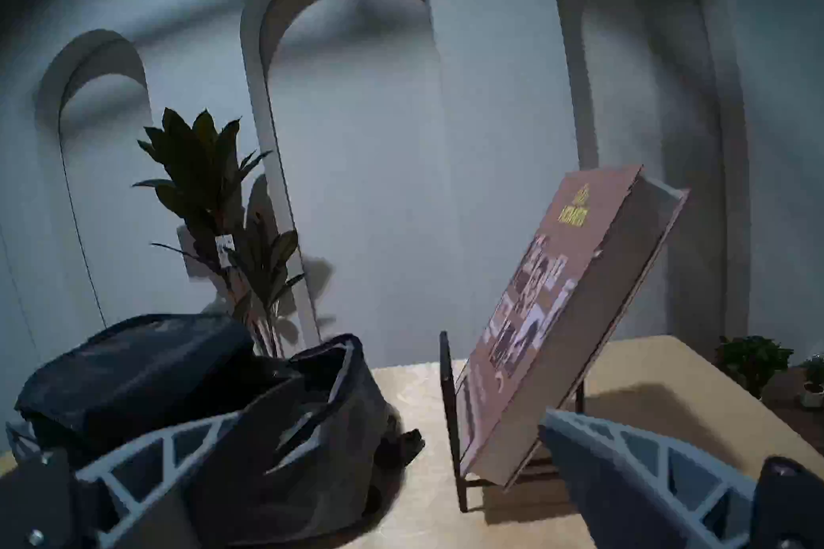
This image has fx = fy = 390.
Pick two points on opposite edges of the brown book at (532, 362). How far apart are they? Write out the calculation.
Physical size: about 26.2 cm
Opposite edges: (474, 472), (637, 165)
Size in the image = sqrt((637 - 474)^2 + (472 - 165)^2) = 348 px
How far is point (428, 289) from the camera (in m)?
1.873
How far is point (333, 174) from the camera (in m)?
1.767
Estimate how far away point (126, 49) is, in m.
1.644
